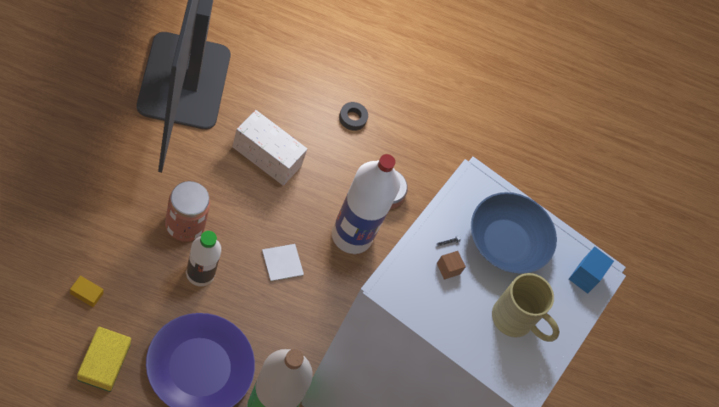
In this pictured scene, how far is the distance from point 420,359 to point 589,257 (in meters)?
0.305

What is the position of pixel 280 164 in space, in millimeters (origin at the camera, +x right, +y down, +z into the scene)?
(-162, -80, 2361)

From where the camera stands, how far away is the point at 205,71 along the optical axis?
8.183ft

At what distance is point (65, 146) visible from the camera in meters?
2.351

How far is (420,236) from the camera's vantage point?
1.804 m

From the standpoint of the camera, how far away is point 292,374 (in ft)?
6.340

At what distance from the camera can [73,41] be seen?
97.24 inches

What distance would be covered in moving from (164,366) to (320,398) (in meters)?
0.302

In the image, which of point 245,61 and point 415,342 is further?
point 245,61

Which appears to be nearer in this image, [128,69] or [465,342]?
[465,342]

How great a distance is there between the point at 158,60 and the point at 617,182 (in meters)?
1.053

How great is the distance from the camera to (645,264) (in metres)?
2.521

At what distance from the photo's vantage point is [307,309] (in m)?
2.299

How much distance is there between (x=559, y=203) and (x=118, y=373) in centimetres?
102.1

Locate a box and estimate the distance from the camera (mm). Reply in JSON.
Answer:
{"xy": [269, 147], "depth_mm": 2364}

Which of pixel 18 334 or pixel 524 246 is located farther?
pixel 18 334

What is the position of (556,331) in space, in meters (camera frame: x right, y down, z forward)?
(0.290, 0.189, 1.701)

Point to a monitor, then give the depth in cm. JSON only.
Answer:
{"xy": [197, 80], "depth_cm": 242.6}

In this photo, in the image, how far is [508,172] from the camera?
8.380 feet
